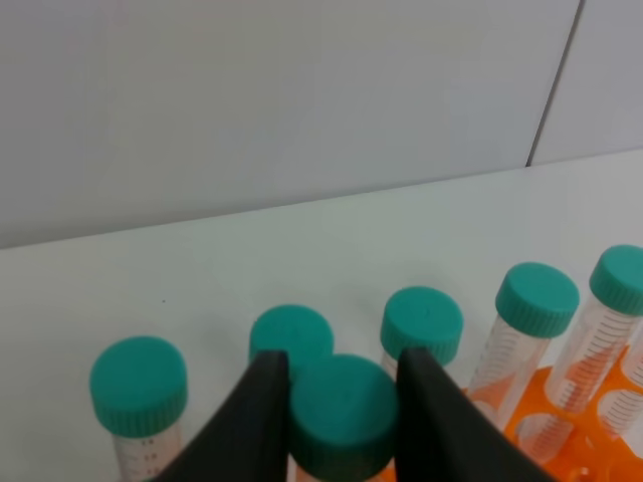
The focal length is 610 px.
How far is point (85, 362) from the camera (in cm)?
26.5
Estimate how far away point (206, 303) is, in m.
0.300
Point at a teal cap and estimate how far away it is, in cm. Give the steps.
Position in the image: (139, 376)
Endpoints: (138, 336), (138, 437)
Size in pixels = 437 - 336 = 101 px
True size: about 2.1 cm
Depth = focal length * true size / size in pixels = 610 * 2.1 / 101 = 12.7 cm
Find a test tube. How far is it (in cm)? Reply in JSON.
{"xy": [537, 300], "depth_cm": 16.2}
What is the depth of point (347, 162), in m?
0.378
